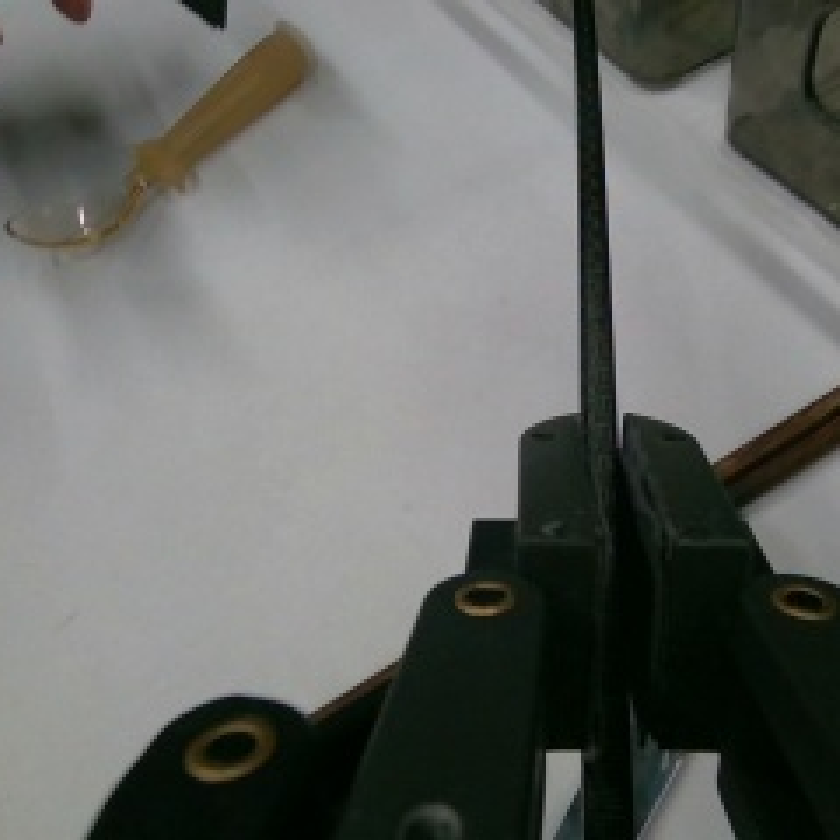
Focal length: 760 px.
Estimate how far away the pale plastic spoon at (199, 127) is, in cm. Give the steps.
Actual size ≈ 12.2 cm
Opposite edges: (38, 244), (308, 49)
Size in the image = √((308 − 38)² + (244 − 49)²) = 333 px
Distance = focal length × actual size / size in the image = 760 × 12.2 / 333 = 27.8 cm
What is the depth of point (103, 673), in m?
0.18
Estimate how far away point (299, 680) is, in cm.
17.3
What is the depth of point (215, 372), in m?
0.23
